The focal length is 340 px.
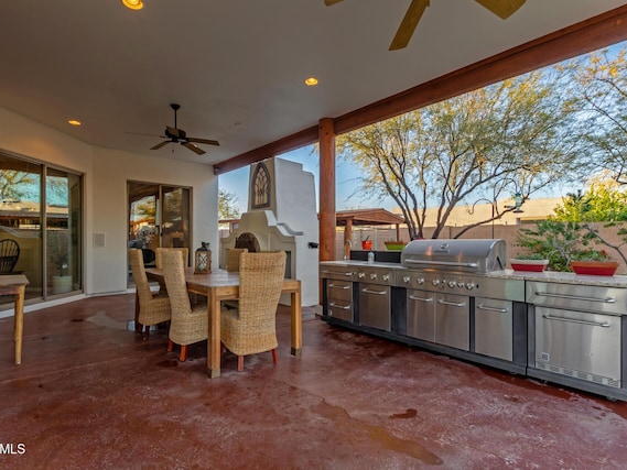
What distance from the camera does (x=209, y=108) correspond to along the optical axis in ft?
15.5

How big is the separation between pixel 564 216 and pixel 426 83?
6.82ft

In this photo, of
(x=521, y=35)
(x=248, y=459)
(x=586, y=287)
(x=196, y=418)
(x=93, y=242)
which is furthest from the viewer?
(x=93, y=242)

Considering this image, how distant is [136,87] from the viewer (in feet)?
13.1

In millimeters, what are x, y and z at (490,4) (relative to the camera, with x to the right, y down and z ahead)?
(979, -1277, 1939)

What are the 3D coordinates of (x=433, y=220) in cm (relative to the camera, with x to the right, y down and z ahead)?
(191, -23, 555)

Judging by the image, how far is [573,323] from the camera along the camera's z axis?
2622 millimetres

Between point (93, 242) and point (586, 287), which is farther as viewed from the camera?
point (93, 242)

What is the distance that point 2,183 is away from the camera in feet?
16.0

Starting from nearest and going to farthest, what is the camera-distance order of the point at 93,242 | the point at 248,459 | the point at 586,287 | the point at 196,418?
the point at 248,459, the point at 196,418, the point at 586,287, the point at 93,242

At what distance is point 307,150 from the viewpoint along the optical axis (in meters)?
7.36

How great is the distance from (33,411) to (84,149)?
5524mm

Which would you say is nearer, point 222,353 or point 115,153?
point 222,353

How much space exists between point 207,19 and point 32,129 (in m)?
4.17

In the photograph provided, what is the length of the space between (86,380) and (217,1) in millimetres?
3143

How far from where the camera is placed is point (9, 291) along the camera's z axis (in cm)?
293

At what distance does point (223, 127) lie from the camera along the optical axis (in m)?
5.51

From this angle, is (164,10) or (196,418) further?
(164,10)

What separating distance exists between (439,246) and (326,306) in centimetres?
171

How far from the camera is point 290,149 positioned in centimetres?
619

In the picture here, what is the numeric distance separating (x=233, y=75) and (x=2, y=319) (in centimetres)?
460

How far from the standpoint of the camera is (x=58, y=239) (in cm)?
581

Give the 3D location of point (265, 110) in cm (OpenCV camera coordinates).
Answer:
(-70, -176, 482)
